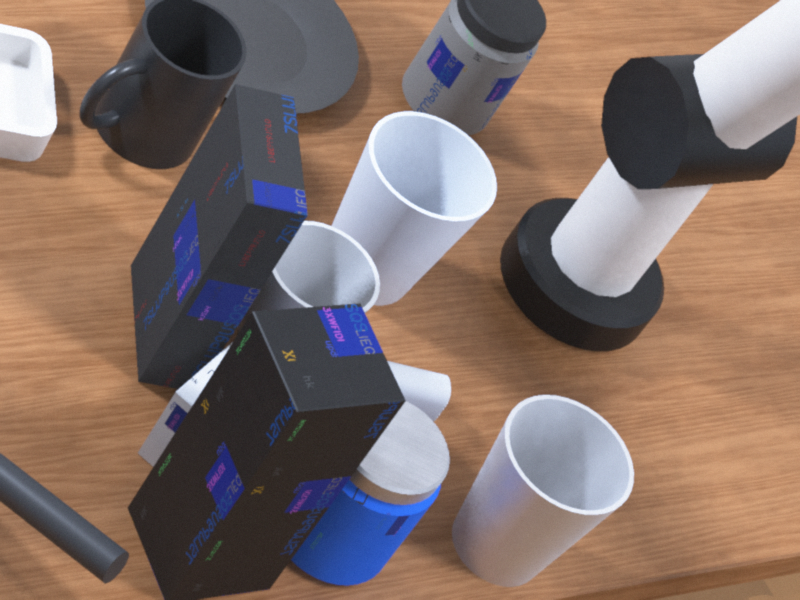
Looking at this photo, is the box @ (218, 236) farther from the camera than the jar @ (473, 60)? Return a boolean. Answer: False
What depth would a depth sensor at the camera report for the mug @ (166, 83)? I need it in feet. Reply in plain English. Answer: The camera is separated from the mug @ (166, 83) by 6.0 feet.
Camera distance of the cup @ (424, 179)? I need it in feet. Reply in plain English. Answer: From the look of it, the cup @ (424, 179) is 6.2 feet from the camera.
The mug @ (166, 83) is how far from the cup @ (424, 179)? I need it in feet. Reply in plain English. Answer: The estimated distance from the mug @ (166, 83) to the cup @ (424, 179) is 0.6 feet.
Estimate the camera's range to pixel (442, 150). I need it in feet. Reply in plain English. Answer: The camera sees pixel (442, 150) at a depth of 6.2 feet.
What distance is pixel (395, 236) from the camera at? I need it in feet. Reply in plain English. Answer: Pixel (395, 236) lies at roughly 6.0 feet from the camera.
